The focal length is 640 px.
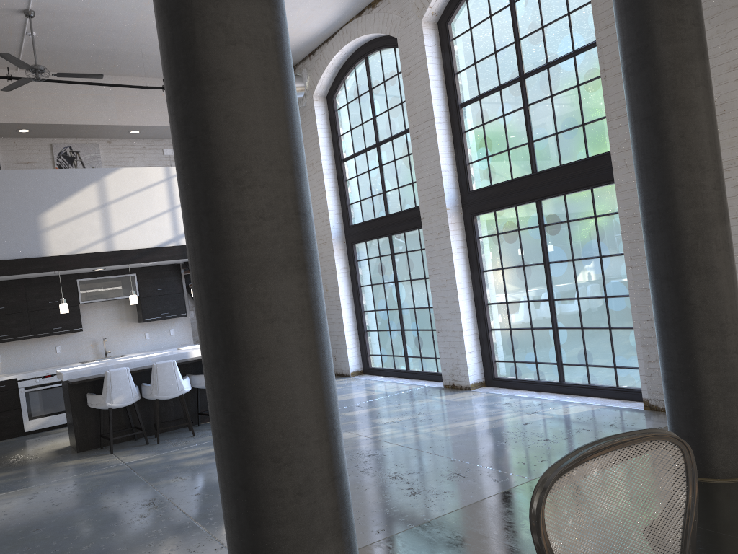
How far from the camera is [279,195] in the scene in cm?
244

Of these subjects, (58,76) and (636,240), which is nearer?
(636,240)

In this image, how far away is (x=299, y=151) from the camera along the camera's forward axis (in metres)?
2.56

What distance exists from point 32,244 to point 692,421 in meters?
7.47

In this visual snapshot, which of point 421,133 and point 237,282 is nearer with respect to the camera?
point 237,282

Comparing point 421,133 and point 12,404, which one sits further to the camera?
point 12,404

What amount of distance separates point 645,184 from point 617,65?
85.7 inches

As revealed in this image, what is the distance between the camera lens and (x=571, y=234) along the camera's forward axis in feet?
22.7

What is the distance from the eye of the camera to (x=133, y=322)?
1074cm

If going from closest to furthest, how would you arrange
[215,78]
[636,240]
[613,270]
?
[215,78], [636,240], [613,270]

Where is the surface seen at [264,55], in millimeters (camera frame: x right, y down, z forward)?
(-400, -881, 2440)

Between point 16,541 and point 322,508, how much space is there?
345 cm

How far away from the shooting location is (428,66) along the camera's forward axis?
8.12 meters

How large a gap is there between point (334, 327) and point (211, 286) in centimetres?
858

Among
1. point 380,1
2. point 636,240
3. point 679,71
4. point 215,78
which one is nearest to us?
point 215,78

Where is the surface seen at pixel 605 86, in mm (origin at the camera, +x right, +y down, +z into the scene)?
(2223, -1876, 6000)

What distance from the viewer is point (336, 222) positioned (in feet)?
35.3

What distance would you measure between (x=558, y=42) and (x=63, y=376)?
265 inches

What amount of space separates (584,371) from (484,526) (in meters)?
3.61

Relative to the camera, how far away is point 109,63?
9.88 meters

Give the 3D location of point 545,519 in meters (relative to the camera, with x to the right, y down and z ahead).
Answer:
(0.39, 0.51, 1.39)

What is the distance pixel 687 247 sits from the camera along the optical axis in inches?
160

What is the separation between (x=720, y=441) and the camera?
406cm
